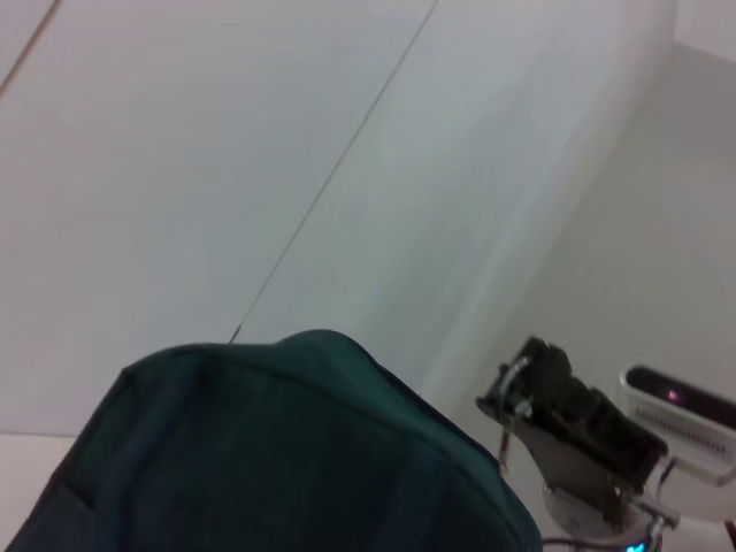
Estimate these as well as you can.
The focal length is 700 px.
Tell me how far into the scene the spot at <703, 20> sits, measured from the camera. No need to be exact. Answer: 1.4 metres.
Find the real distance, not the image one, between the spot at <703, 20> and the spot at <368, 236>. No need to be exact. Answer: 1.0 metres.
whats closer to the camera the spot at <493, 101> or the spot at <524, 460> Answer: The spot at <493, 101>.
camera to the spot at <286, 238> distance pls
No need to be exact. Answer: 0.7 metres.
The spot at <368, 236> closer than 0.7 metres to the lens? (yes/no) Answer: No.
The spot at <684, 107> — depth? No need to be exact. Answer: 1.5 metres.
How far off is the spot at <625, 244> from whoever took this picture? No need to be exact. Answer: 1.5 metres.
